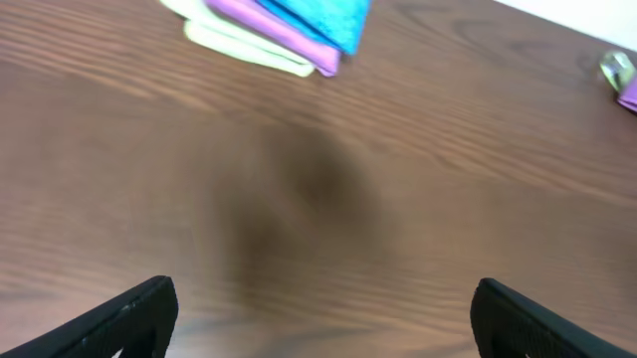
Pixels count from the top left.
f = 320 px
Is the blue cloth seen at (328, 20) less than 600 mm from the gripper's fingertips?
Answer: yes
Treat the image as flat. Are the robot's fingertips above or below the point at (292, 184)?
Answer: below
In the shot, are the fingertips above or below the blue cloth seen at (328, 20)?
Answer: below
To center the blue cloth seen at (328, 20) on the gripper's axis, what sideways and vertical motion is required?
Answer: right by 8 mm and up by 74 mm
